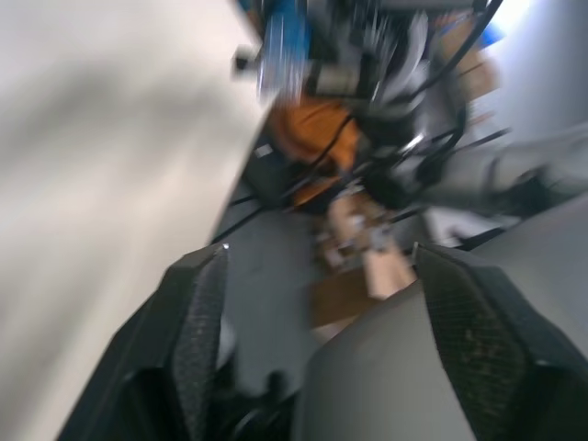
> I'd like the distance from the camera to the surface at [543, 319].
About 6.5 cm
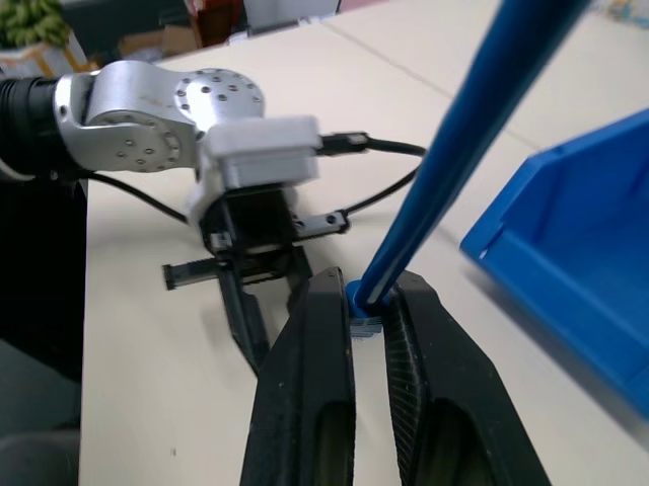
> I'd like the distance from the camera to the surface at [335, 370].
About 6.2 cm
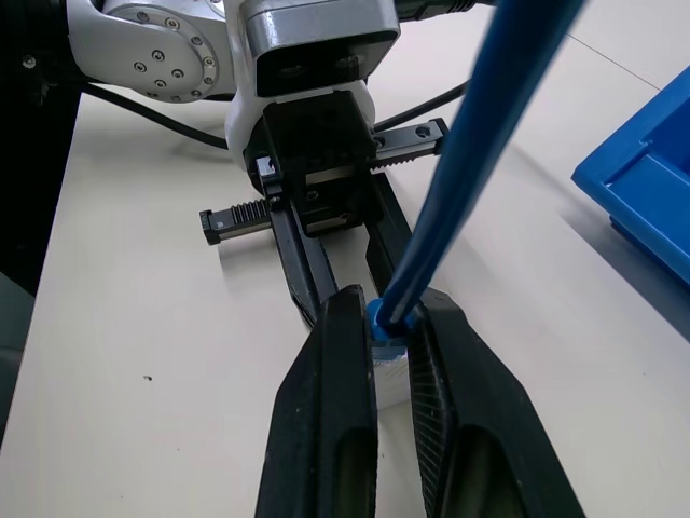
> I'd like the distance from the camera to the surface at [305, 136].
About 14.9 cm
